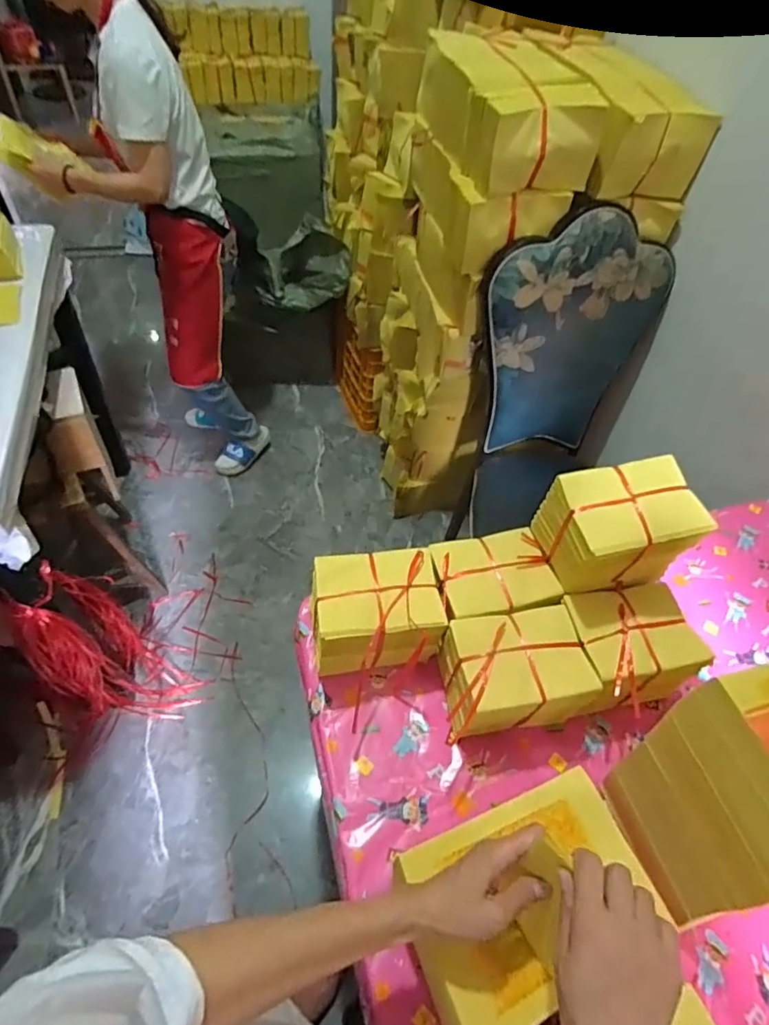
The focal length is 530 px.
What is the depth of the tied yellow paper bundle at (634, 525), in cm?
71.5
